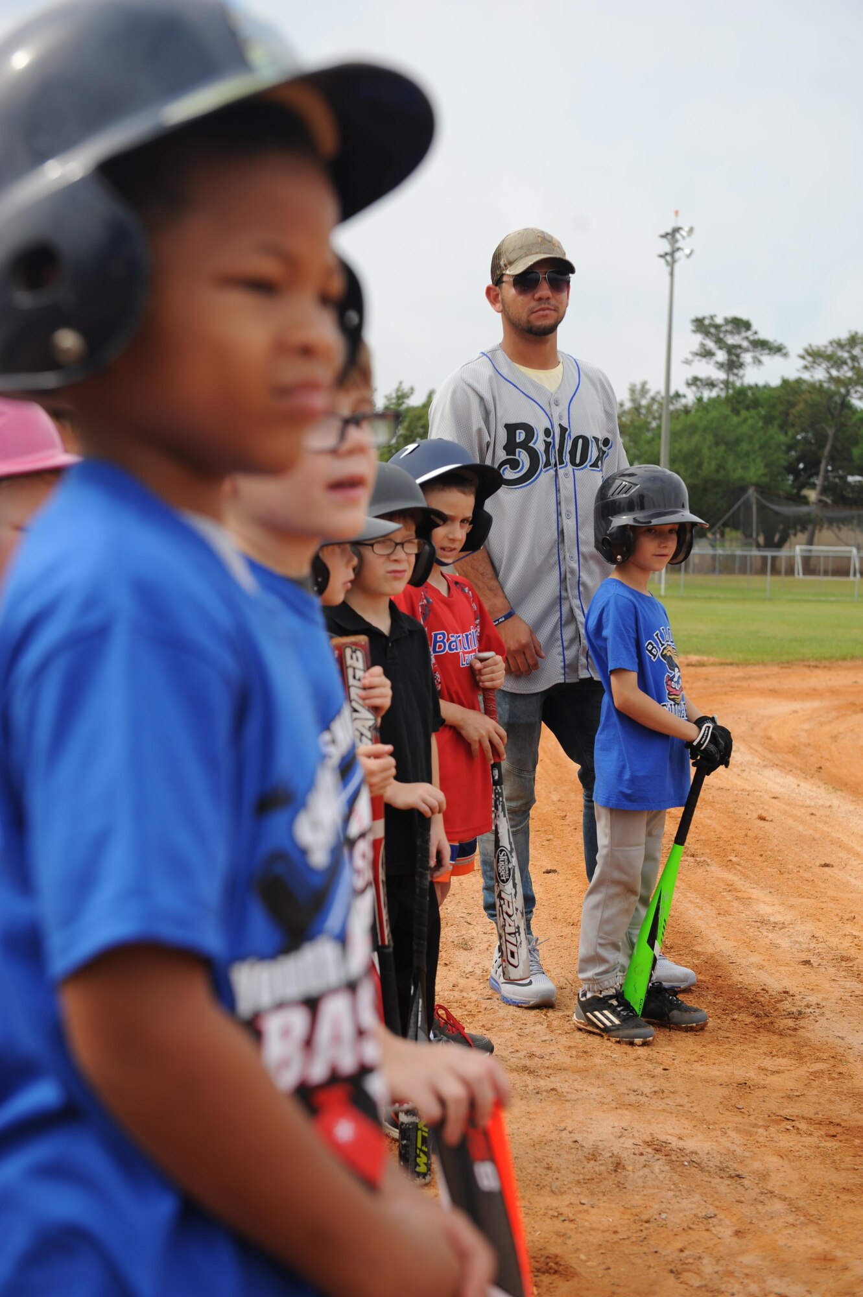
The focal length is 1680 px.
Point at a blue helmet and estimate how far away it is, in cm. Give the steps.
Position in the image: (454, 462)
Edges: (417, 441), (491, 521)
Apparent size = sqrt((491 - 417)**2 + (521 - 441)**2) = 109 px
Physical size ~ 22.9 cm
Distance = focal length * physical size / apparent size = 1680 * 22.9 / 109 = 353.0 cm
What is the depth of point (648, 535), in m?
3.704
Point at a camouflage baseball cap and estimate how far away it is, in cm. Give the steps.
Position in the image: (526, 253)
Edges: (491, 259), (563, 245)
Apparent size = sqrt((563 - 491)**2 + (259 - 245)**2) = 73 px
Physical size ~ 17.0 cm
Distance = focal length * physical size / apparent size = 1680 * 17.0 / 73 = 391.2 cm
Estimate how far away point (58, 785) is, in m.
1.657
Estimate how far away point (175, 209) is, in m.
1.712
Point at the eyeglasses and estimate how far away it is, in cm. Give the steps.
Position in the image: (342, 423)
Edges: (303, 438), (401, 417)
Apparent size = sqrt((401 - 303)**2 + (438 - 417)**2) = 100 px
Physical size ~ 11.9 cm
Distance = focal length * physical size / apparent size = 1680 * 11.9 / 100 = 199.9 cm
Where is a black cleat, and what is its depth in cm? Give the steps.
Position in the image: (612, 1018)
Edges: (577, 1002), (652, 1036)
Apparent size = sqrt((652 - 577)**2 + (1036 - 1002)**2) = 82 px
Physical size ~ 17.7 cm
Distance = focal length * physical size / apparent size = 1680 * 17.7 / 82 = 362.6 cm
